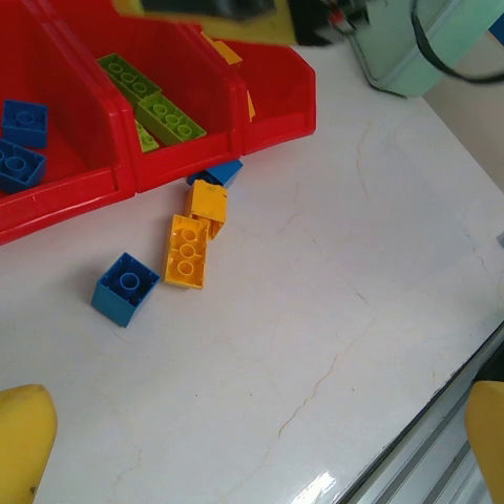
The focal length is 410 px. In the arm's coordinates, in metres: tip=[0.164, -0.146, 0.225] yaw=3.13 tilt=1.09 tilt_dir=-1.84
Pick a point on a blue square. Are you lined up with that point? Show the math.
Blue square: pixel (124, 289)
Going straight down, the gripper lands at: (112, 481)
Error right in the picture ~ -0.017 m, ignoring height (the point only appears right of the landing spot because of the viewpoint)
Error up in the picture ~ 0.112 m
Picture right, in the arm's axes = (cos(yaw), sin(yaw)) = (cos(3.13), sin(3.13)) = (-1.000, 0.012)
Picture up, in the arm's axes = (-sin(yaw), cos(yaw)) = (-0.012, -1.000)
Move = error right * picture right + error up * picture up = -0.017 * (-1.000, 0.012) + 0.112 * (-0.012, -1.000) = (0.016, -0.112) m
Target = tip + move = (0.164, -0.146) + (0.016, -0.112) = (0.180, -0.258) m
Length of the move = sqrt(0.016**2 + (-0.112)**2) = 0.113 m
Lined up (within 0.02 m)? 0.113 >= 0.02, so no
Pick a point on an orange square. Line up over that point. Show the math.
Orange square: pixel (208, 201)
Going straight down, the gripper lands at: (112, 481)
Error right in the picture ~ 0.040 m
Error up in the picture ~ 0.212 m
Picture right, in the arm's axes = (cos(yaw), sin(yaw)) = (cos(3.13), sin(3.13)) = (-1.000, 0.012)
Picture up, in the arm's axes = (-sin(yaw), cos(yaw)) = (-0.012, -1.000)
Move = error right * picture right + error up * picture up = 0.040 * (-1.000, 0.012) + 0.212 * (-0.012, -1.000) = (-0.043, -0.212) m
Target = tip + move = (0.164, -0.146) + (-0.043, -0.212) = (0.121, -0.358) m
Length of the move = sqrt((-0.043)**2 + (-0.212)**2) = 0.216 m
Lined up to begin with (within 0.02 m)? 0.216 >= 0.02, so no
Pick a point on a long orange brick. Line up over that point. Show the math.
Long orange brick: pixel (186, 251)
Going straight down, the gripper lands at: (112, 481)
Error right in the picture ~ 0.028 m
Error up in the picture ~ 0.166 m
Picture right, in the arm's axes = (cos(yaw), sin(yaw)) = (cos(3.13), sin(3.13)) = (-1.000, 0.012)
Picture up, in the arm's axes = (-sin(yaw), cos(yaw)) = (-0.012, -1.000)
Move = error right * picture right + error up * picture up = 0.028 * (-1.000, 0.012) + 0.166 * (-0.012, -1.000) = (-0.030, -0.166) m
Target = tip + move = (0.164, -0.146) + (-0.030, -0.166) = (0.134, -0.312) m
Length of the move = sqrt((-0.030)**2 + (-0.166)**2) = 0.169 m
Lined up to begin with (within 0.02 m)? 0.169 >= 0.02, so no
